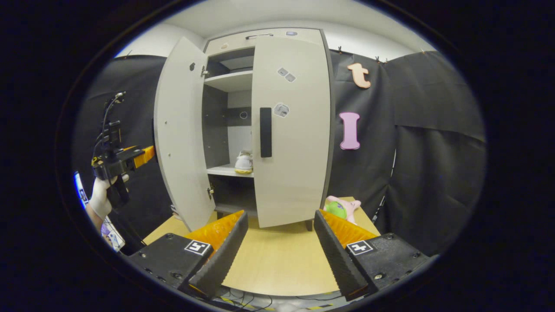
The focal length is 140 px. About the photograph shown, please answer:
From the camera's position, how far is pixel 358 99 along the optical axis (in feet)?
2.380

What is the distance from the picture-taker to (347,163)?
33.83 inches

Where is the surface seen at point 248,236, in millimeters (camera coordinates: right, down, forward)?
(-129, 370, 496)

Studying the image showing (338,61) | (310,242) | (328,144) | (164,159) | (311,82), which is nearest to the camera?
(164,159)

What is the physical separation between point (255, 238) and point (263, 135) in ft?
1.550

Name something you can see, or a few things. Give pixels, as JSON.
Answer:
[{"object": "wooden table", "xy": [282, 268]}, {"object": "shoe cabinet", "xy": [268, 37]}]

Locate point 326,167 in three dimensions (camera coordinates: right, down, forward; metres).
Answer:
(0.148, 0.027, 0.413)

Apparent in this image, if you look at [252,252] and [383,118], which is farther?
[383,118]

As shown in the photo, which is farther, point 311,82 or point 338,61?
point 338,61

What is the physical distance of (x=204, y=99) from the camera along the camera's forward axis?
0.415 meters

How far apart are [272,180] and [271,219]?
164 millimetres

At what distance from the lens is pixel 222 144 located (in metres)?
0.602

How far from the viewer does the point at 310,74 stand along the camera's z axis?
310 millimetres

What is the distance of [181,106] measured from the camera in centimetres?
30.0

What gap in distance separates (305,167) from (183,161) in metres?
0.361

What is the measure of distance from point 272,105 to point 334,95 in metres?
0.190

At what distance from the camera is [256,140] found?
1.073 ft

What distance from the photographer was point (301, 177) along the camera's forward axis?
0.397m
